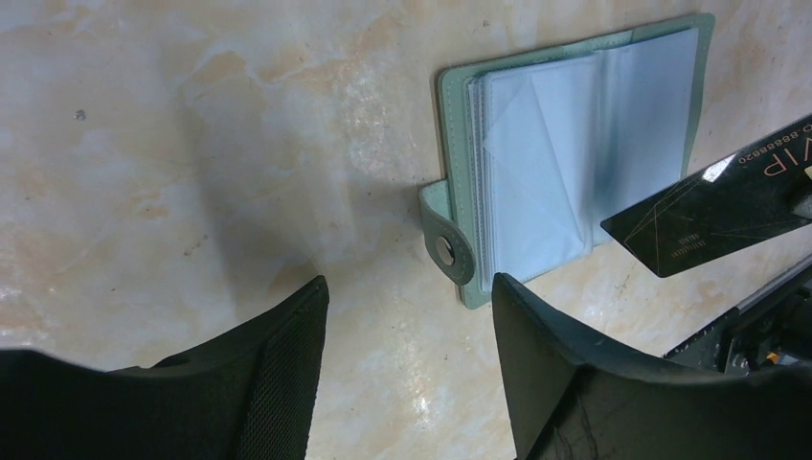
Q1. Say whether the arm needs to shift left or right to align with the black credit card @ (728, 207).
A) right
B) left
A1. A)

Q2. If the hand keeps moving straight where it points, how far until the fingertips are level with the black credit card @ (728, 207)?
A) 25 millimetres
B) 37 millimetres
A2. B)

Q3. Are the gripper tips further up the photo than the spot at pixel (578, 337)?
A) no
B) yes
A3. B)

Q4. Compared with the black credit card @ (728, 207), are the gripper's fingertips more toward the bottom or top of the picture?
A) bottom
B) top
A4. A)

